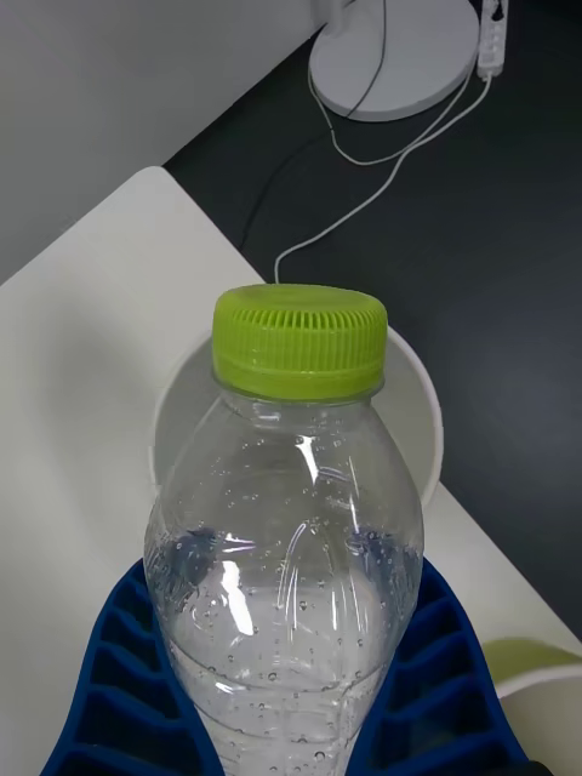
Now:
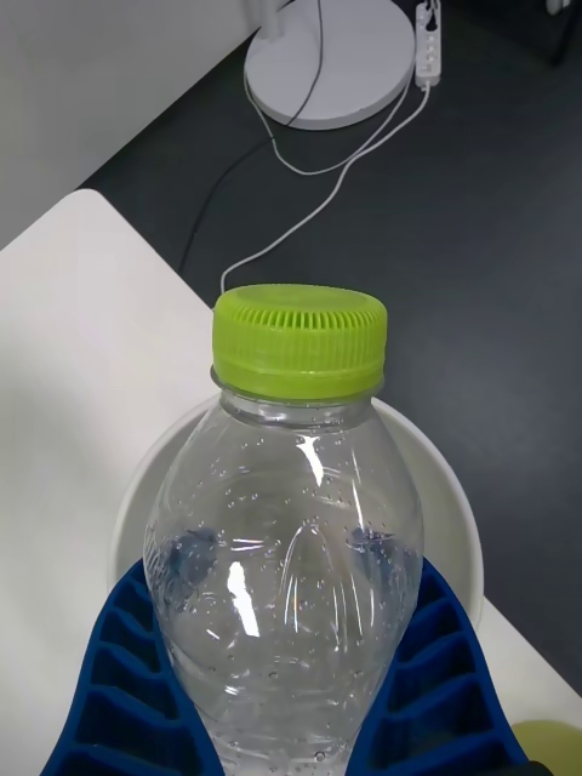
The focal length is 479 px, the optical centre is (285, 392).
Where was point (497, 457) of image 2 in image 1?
[534, 444]
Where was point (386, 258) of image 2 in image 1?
[435, 247]
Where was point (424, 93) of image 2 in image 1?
[485, 84]
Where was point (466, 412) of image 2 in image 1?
[505, 399]
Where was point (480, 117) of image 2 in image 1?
[542, 106]
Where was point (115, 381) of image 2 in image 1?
[168, 330]
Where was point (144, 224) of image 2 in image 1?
[207, 211]
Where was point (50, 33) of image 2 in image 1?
[132, 34]
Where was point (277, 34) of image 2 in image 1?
[342, 29]
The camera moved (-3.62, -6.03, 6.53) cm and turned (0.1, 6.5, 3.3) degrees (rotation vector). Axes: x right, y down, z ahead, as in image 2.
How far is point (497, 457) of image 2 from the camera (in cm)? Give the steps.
Match in image 1: (534, 444)
Lens distortion: small
Without the rotation = (534, 444) rotated by (-0.1, -6.5, -3.3) degrees = (471, 430)
Disparity in y = 430 - 457 = -27 px
Pixels from centre = 430 - 392 = 38 px
Depth = (focal length * move down - pixels from centre * move ahead) / disparity = (479 * (-6.03) - 38 * 6.53) / (-27) = (-2888.37 - 248.14) / (-27) = -3136.51 / (-27) = 116.2 cm
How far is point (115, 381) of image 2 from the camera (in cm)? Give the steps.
Match in image 1: (168, 330)
Lens distortion: small
Without the rotation = (168, 330) rotated by (-0.1, -6.5, -3.3) degrees = (105, 337)
Disparity in y = 337 - 381 = -44 px
Pixels from centre = 337 - 392 = -55 px
Depth = (focal length * move down - pixels from centre * move ahead) / disparity = (479 * (-6.03) - (-55) * 6.53) / (-44) = (-2888.37 - (-359.15)) / (-44) = -2529.22 / (-44) = 57.5 cm
